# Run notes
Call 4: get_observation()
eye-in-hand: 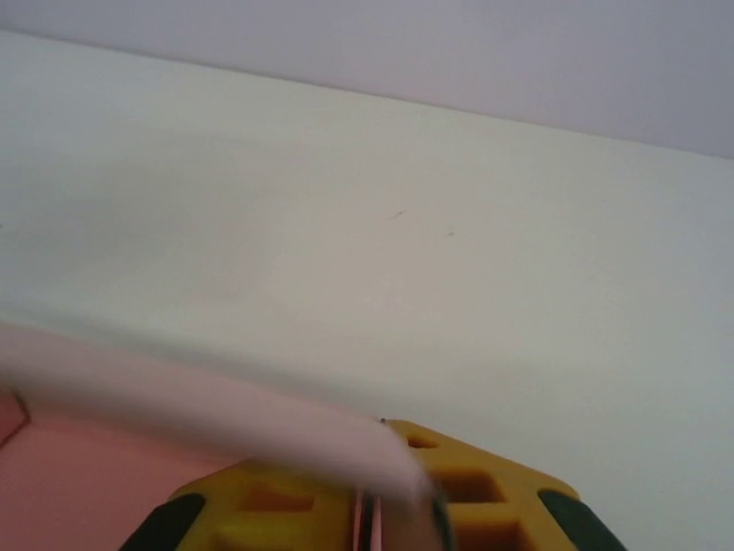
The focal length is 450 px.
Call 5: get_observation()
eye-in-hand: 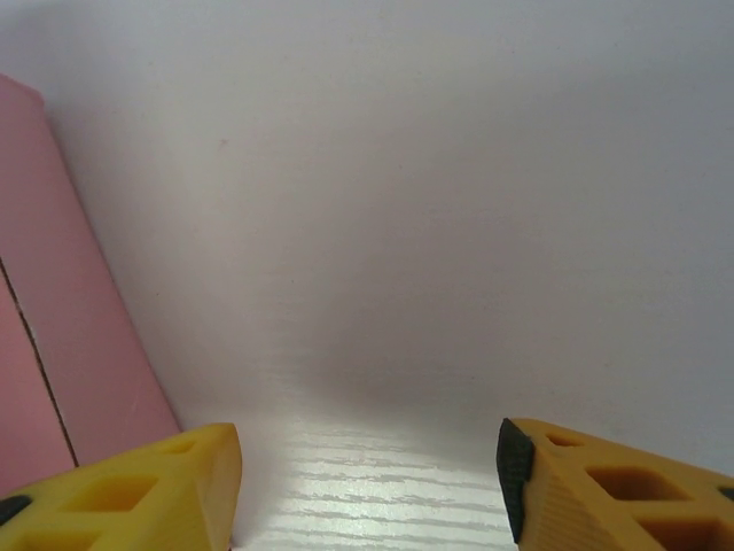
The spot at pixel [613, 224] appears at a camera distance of 4 inches.
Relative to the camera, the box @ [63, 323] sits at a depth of 4 inches.
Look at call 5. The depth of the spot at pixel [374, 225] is 4 inches.
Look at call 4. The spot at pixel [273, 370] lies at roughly 8 inches from the camera.
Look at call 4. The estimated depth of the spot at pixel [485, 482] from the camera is 3 inches.
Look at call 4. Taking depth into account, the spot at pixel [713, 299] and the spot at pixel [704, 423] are 4 inches apart.
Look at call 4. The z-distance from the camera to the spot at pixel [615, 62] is 17 inches.
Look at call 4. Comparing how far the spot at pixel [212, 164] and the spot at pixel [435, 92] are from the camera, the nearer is the spot at pixel [212, 164].
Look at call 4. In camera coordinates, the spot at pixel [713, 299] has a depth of 11 inches.
